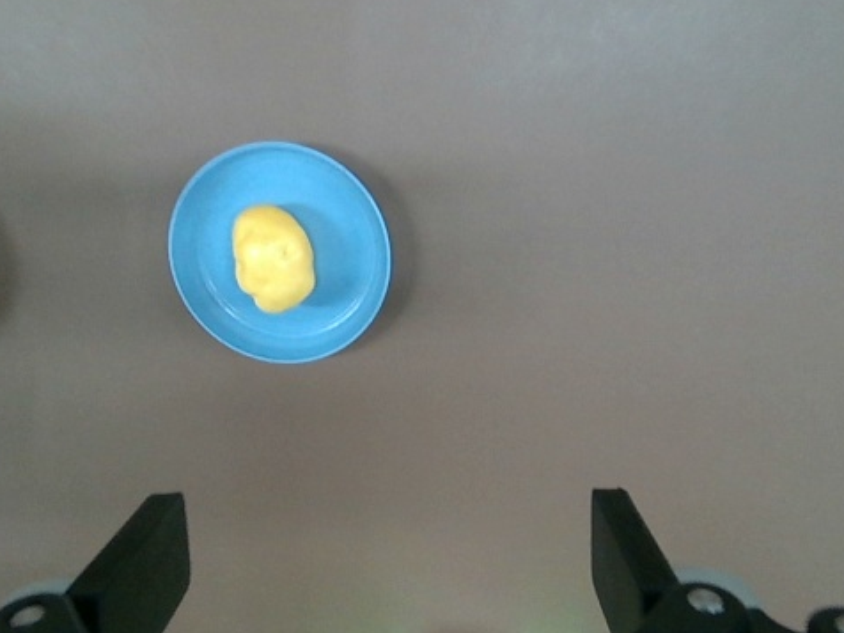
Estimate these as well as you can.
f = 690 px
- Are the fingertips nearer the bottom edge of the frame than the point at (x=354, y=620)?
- No.
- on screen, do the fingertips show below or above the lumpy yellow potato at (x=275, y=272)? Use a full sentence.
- In the shot, the fingertips are below the lumpy yellow potato at (x=275, y=272).
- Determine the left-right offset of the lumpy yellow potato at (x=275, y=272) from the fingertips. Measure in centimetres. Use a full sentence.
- The lateral offset of the lumpy yellow potato at (x=275, y=272) from the gripper fingertips is 11.7 centimetres to the left.
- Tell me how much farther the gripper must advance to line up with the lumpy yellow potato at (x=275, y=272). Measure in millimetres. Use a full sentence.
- In the pointing direction, the distance still to close between the jaws and the lumpy yellow potato at (x=275, y=272) is 404 millimetres.
